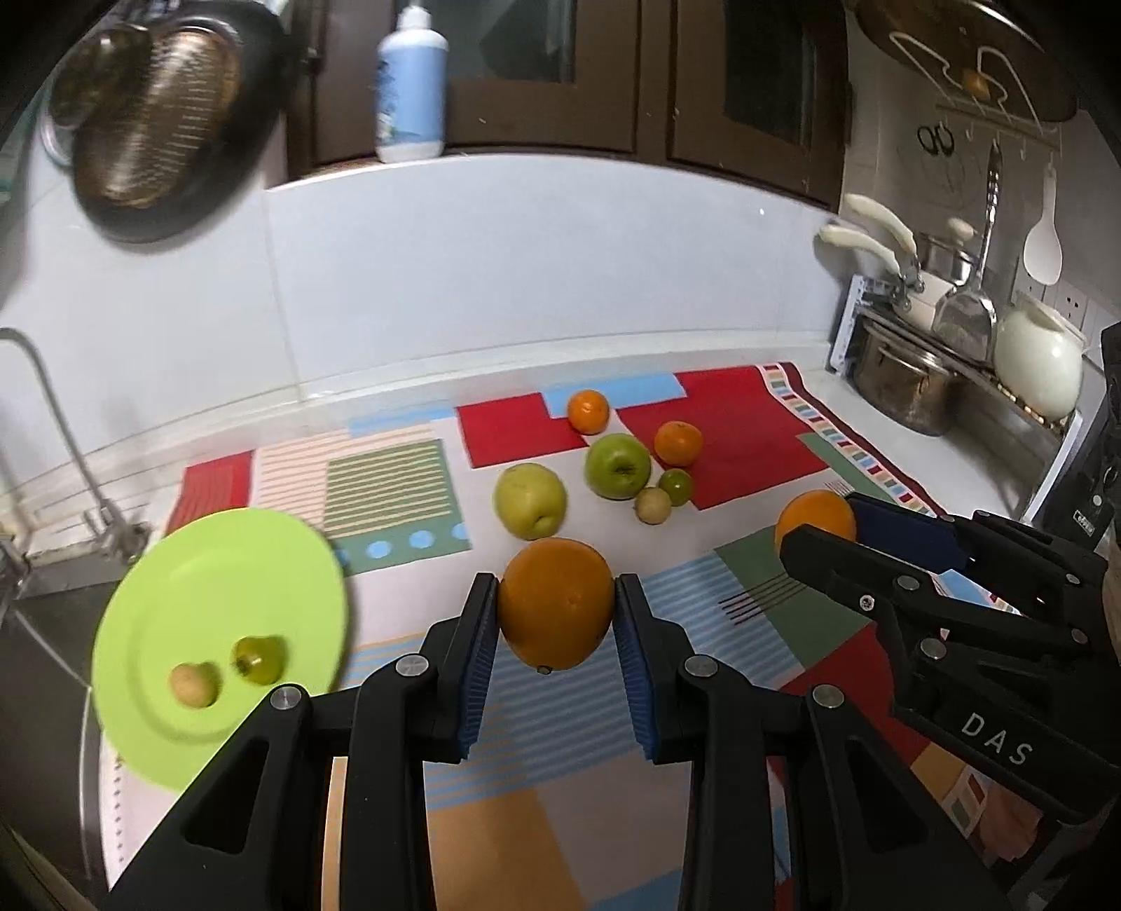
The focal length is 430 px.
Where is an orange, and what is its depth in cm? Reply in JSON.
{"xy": [558, 586], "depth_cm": 10.3}
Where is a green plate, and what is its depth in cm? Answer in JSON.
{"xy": [235, 574], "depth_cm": 24.0}
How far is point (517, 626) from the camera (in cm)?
10.2
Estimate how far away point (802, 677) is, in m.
0.205
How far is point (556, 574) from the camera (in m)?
0.105
